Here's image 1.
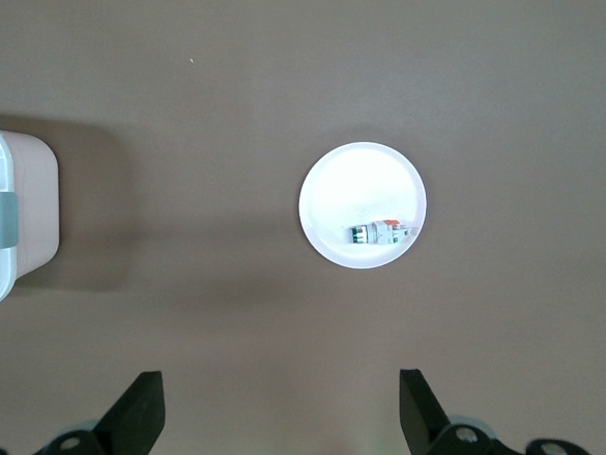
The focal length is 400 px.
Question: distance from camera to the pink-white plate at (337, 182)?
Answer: approx. 59.1cm

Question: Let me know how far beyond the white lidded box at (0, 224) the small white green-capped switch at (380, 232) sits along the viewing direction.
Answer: approx. 11.6cm

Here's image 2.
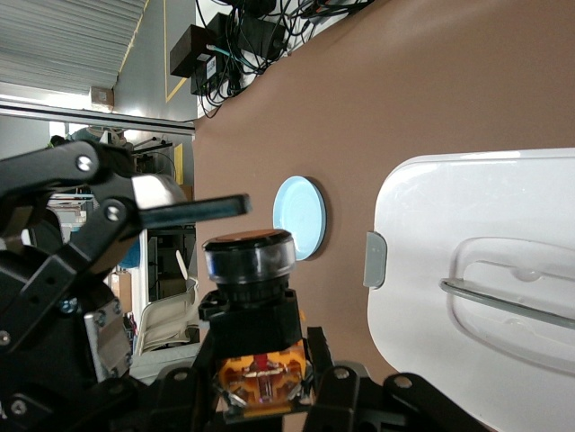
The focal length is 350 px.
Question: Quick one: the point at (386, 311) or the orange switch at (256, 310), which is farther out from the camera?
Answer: the point at (386, 311)

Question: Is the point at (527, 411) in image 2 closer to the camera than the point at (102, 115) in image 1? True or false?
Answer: true

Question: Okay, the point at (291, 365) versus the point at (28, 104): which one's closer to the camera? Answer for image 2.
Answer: the point at (291, 365)

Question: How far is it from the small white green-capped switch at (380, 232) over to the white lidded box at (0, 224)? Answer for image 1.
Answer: approx. 46.8cm

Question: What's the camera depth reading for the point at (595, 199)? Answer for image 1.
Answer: approx. 58.9cm

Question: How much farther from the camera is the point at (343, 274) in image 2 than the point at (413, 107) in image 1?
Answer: 8.7cm

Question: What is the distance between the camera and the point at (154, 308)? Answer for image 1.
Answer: approx. 63.4cm

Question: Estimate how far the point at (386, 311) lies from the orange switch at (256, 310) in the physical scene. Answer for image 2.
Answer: approx. 29.9cm

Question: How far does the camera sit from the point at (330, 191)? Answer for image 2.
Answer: approx. 69.1cm

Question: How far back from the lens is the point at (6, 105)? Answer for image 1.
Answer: approx. 58.7cm

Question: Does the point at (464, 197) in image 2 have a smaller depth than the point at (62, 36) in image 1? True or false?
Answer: true

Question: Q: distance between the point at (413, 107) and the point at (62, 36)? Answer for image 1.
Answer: approx. 51.0cm

